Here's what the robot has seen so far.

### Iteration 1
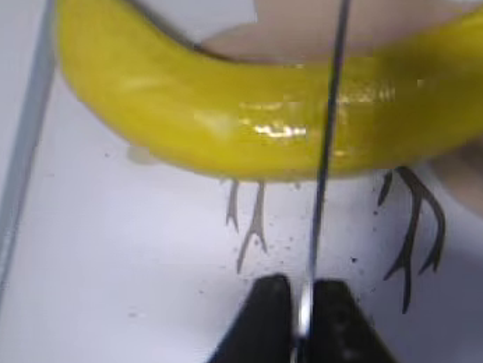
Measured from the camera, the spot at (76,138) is 8.9 inches away.
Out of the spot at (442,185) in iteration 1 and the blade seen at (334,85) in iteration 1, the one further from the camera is the spot at (442,185) in iteration 1.

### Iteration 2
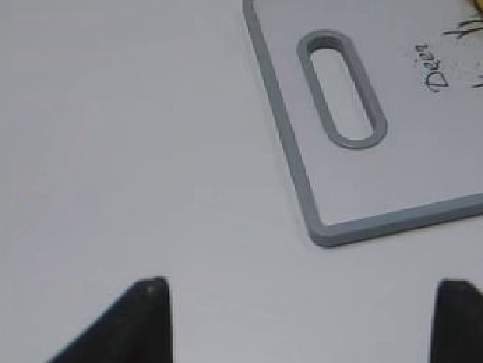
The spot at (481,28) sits 18.5 inches from the camera.
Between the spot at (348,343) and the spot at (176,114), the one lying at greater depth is the spot at (176,114).
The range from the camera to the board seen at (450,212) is 15.2 inches.
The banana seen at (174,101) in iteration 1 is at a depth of 7.4 inches.
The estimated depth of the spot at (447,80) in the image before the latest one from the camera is 6.8 inches.
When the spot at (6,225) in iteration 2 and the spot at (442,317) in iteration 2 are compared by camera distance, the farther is the spot at (6,225) in iteration 2.
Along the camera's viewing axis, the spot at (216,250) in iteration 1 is 8.6 inches out.
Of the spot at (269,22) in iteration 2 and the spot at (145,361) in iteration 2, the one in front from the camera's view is the spot at (145,361) in iteration 2.
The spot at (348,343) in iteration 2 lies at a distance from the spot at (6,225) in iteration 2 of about 8.2 inches.
